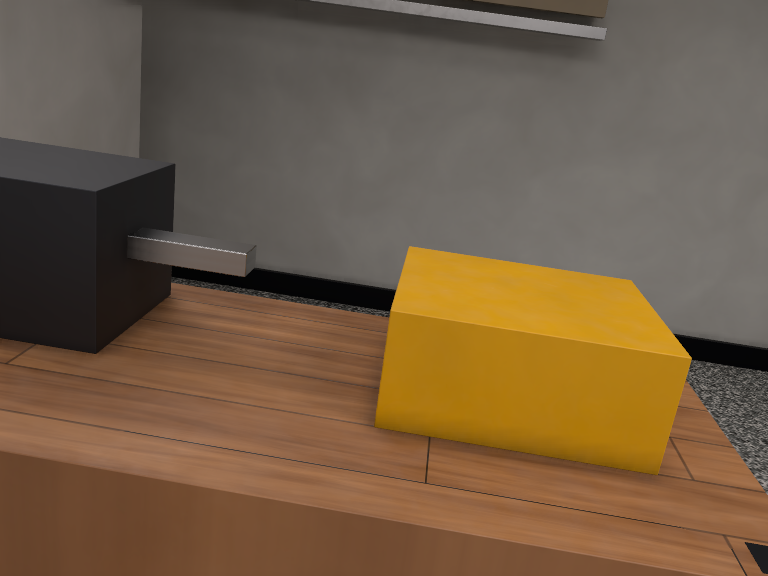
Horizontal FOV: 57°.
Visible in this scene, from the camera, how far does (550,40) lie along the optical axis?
3.377 m

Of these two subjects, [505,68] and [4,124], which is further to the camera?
[505,68]

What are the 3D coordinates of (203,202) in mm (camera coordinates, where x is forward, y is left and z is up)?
(3801, 970, 460)

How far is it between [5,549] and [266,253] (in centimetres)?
301.6

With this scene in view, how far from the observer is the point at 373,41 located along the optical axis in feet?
11.358

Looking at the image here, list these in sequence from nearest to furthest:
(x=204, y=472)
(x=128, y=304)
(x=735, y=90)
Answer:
(x=204, y=472)
(x=128, y=304)
(x=735, y=90)

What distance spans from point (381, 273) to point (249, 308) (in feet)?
8.056

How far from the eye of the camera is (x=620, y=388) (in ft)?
3.105

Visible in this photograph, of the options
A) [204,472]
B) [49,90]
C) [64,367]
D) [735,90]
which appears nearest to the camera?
[204,472]

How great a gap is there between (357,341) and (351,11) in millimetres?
2581

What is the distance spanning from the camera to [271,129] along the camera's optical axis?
11.956 ft

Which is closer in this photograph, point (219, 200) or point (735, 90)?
point (735, 90)

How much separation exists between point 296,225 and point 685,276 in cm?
204.8

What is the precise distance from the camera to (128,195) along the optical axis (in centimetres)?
113.1

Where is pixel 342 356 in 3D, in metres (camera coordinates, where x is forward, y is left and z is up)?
(1.221, 0.072, -0.118)

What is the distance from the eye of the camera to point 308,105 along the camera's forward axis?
358.8 centimetres

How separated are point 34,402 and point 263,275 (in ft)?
9.594

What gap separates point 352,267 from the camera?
12.545ft

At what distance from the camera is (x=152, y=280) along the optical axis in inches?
50.58

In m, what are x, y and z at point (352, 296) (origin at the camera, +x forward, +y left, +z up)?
(3.842, 0.171, -0.046)

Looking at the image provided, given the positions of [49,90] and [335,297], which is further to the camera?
[335,297]

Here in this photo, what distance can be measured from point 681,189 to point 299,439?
122.27 inches

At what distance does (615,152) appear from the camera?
11.485 ft
